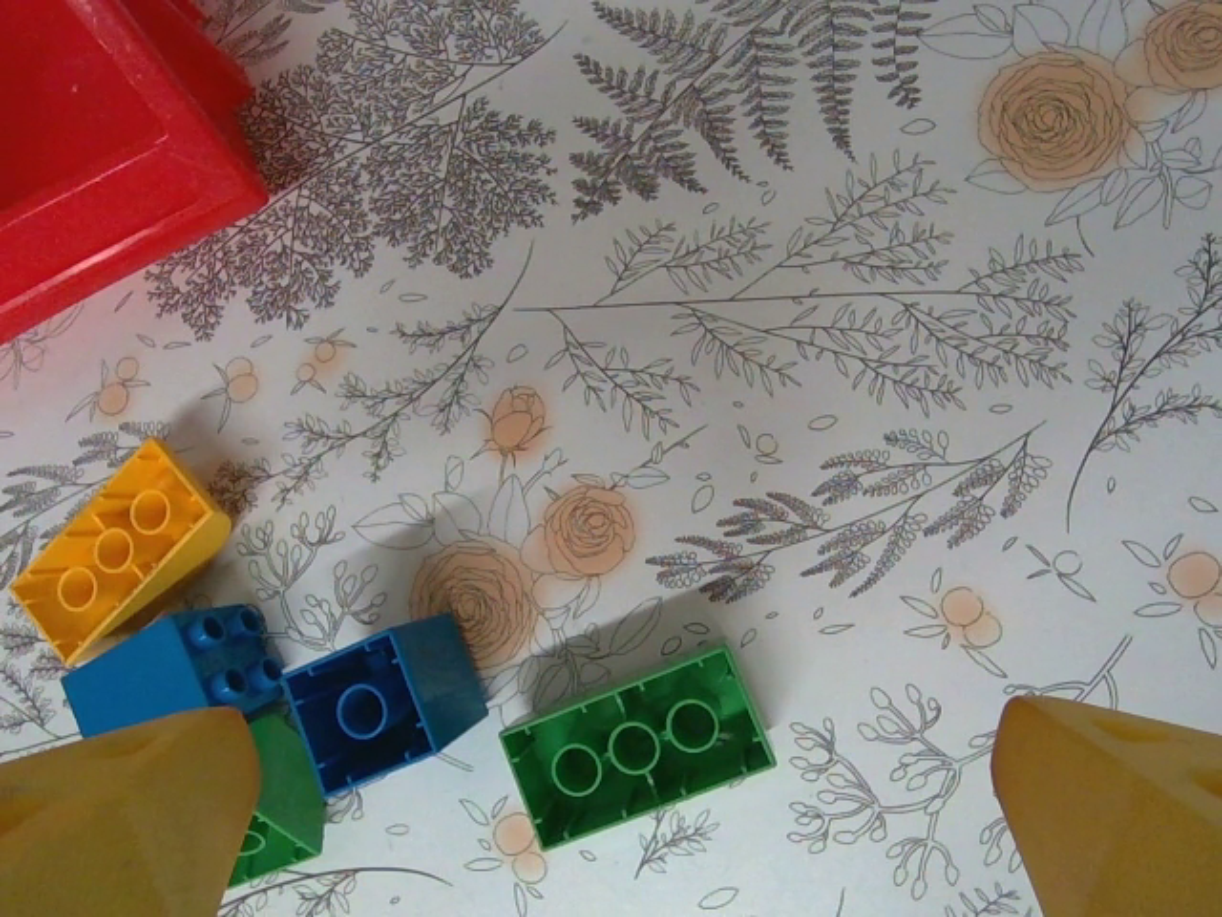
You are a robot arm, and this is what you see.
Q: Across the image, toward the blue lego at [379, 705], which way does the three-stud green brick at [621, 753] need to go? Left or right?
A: left
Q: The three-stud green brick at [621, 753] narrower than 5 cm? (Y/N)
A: Y
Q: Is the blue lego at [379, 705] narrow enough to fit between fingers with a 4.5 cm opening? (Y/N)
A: Y
